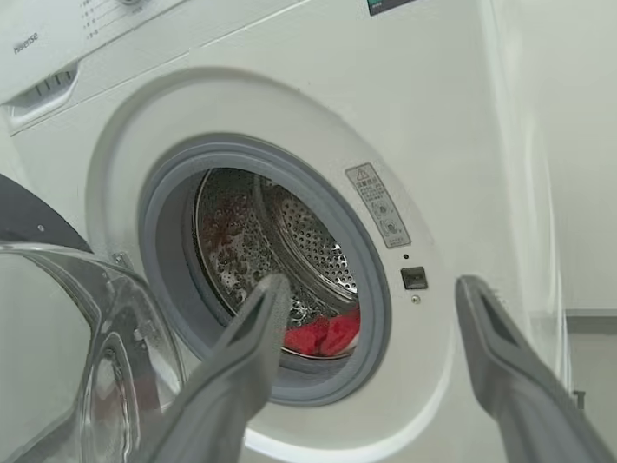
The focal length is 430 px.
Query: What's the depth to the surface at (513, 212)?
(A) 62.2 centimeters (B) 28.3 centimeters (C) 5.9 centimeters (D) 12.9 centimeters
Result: B
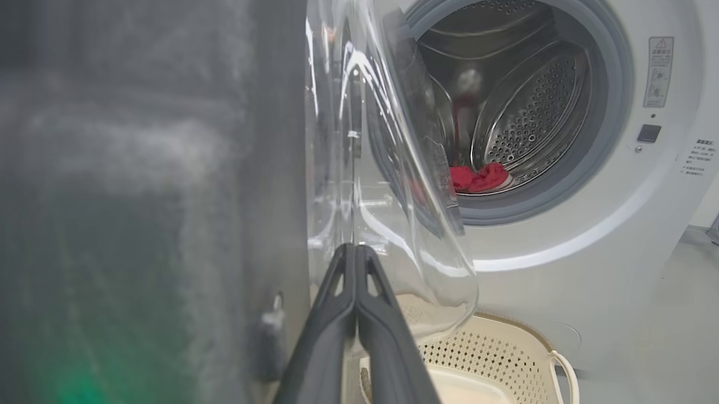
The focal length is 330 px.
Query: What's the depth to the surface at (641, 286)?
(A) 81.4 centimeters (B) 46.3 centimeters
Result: B
